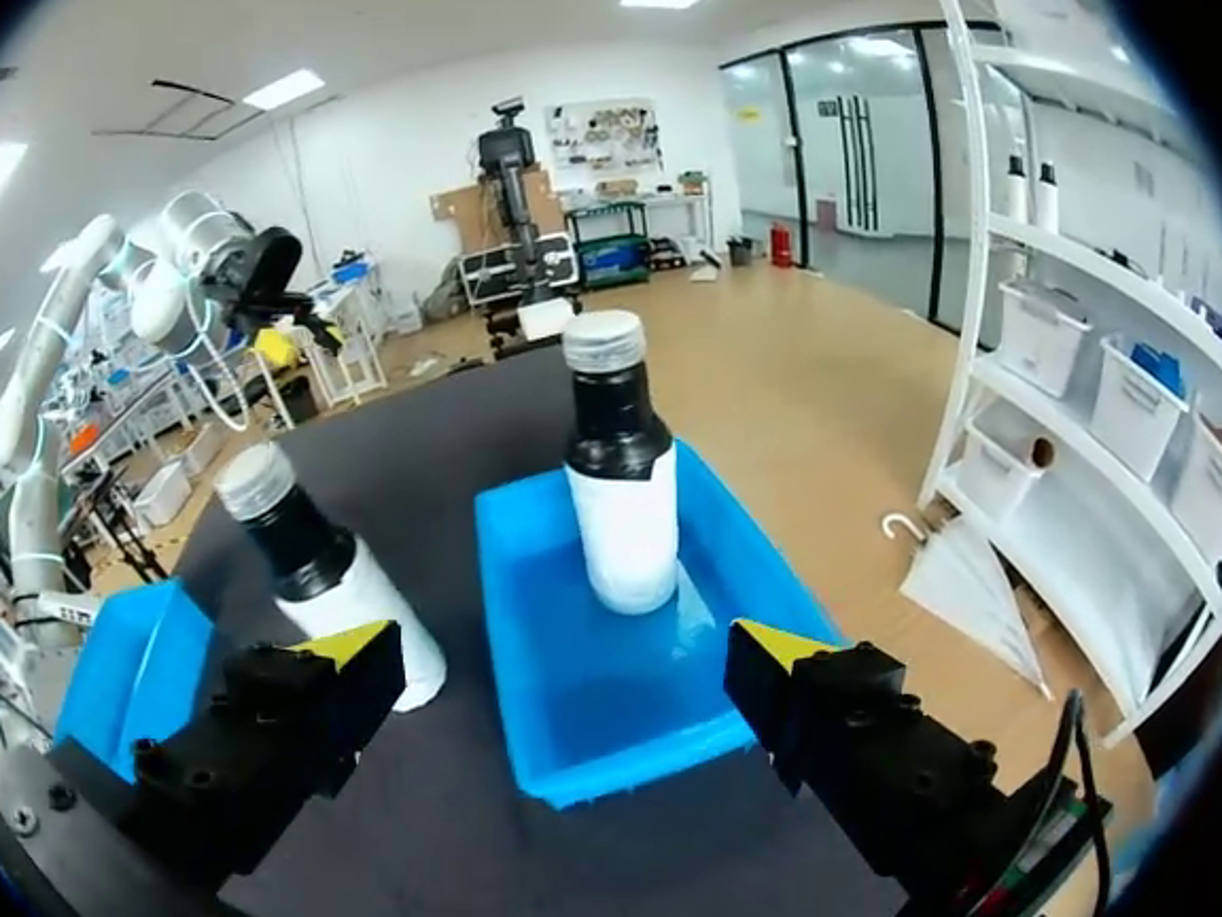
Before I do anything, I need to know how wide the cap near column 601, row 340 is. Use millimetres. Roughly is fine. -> 39 mm
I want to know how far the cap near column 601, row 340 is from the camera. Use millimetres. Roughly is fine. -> 204 mm
